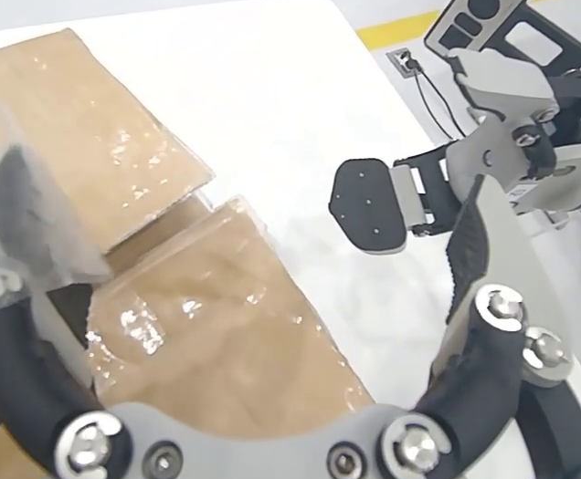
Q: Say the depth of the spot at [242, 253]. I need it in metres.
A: approx. 0.187 m
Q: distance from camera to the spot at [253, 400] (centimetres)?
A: approx. 17.8 cm
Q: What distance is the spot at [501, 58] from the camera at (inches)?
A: approx. 6.4 in
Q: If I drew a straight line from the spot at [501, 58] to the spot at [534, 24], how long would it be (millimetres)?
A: approx. 106 mm
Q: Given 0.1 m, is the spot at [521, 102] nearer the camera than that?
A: no
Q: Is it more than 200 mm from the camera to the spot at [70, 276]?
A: no
